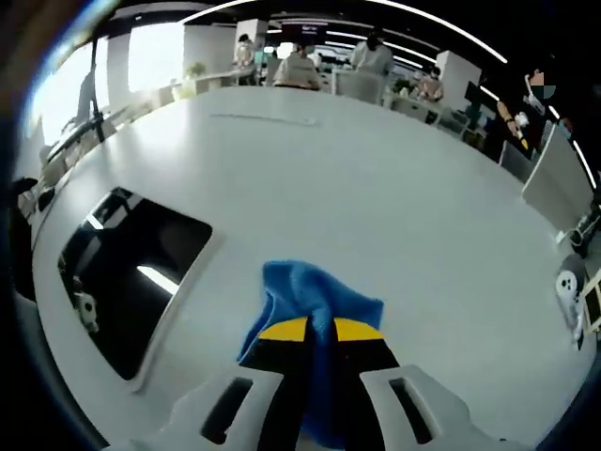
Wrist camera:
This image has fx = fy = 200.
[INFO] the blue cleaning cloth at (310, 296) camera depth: 11.6 cm.
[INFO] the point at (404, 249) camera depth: 17.8 cm.
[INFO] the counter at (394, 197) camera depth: 23.5 cm.
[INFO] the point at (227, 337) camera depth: 10.7 cm.
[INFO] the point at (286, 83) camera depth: 157.0 cm.
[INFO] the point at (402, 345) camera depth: 11.6 cm.
